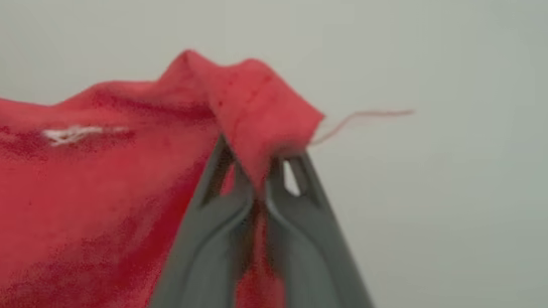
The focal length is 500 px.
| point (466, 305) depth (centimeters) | 35.3 |
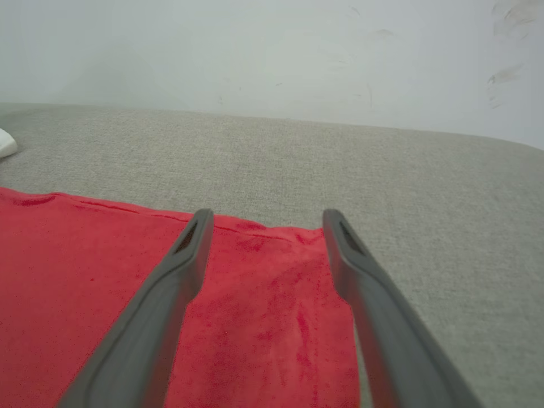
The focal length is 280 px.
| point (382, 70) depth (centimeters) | 45.0 |
